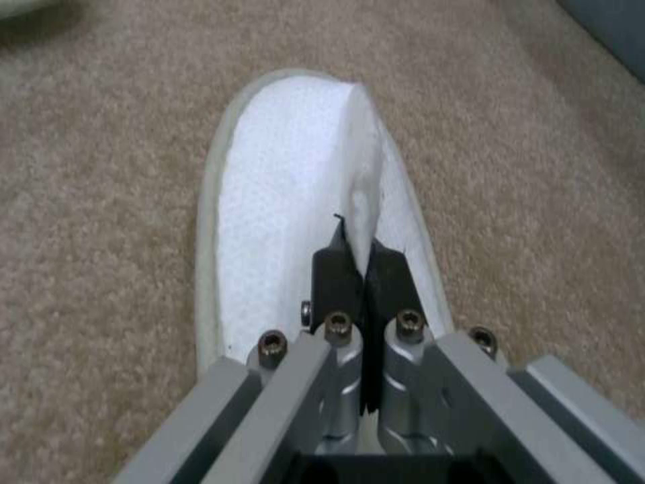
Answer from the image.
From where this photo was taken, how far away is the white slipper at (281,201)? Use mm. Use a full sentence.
The estimated depth of the white slipper at (281,201) from the camera is 161 millimetres.

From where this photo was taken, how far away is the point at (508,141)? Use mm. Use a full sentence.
The estimated depth of the point at (508,141) from the camera is 247 millimetres.

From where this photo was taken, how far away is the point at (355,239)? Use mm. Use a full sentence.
The estimated depth of the point at (355,239) from the camera is 122 millimetres.

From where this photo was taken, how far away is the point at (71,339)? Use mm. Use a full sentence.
The estimated depth of the point at (71,339) from the camera is 123 millimetres.

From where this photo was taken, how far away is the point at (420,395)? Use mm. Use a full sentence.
The estimated depth of the point at (420,395) from the camera is 88 millimetres.

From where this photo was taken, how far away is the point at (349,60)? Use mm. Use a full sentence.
The estimated depth of the point at (349,60) from the camera is 286 millimetres.

